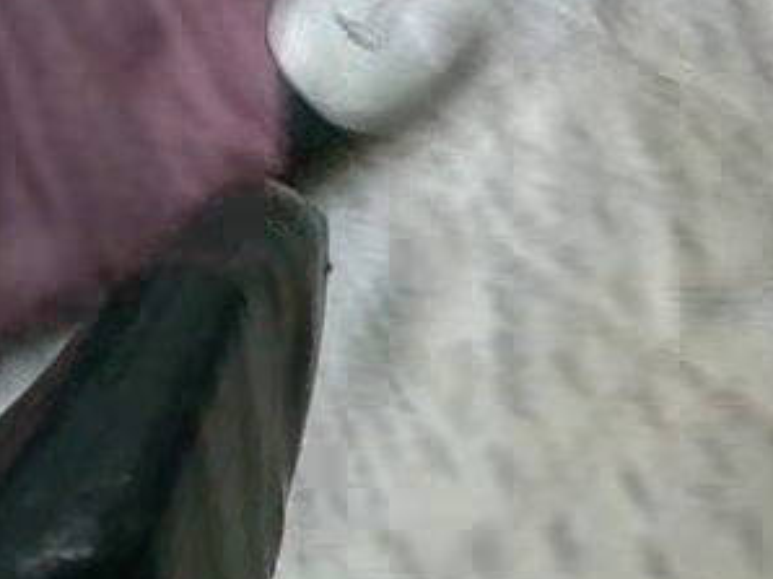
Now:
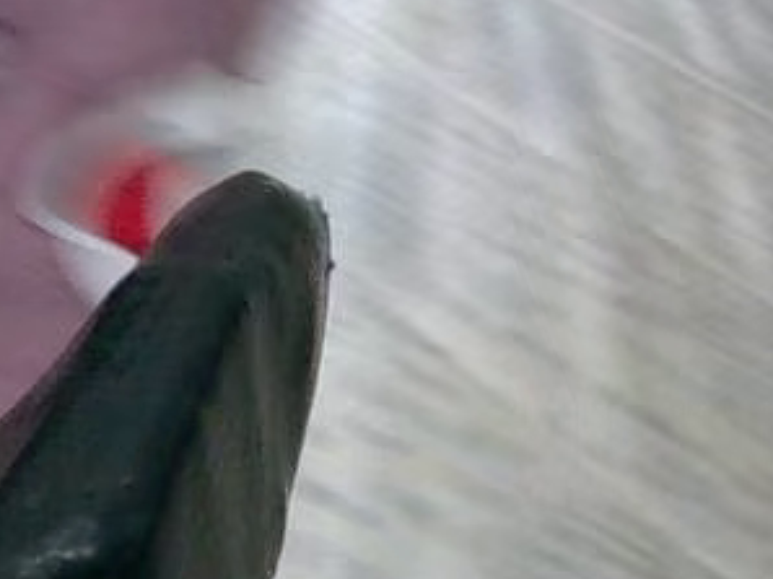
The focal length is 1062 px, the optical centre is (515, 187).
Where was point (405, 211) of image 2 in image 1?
out of view
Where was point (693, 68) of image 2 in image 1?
out of view
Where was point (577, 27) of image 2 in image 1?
out of view
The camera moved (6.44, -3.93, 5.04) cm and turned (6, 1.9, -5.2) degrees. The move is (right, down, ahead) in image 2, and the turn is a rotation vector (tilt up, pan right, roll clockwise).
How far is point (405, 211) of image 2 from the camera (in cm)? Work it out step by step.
Same point in image 1: out of view, so can't triangulate
Estimated depth ≈ 32.9 cm
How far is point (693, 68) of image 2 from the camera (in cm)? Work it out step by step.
Same point in image 1: out of view, so can't triangulate
Estimated depth ≈ 44.0 cm
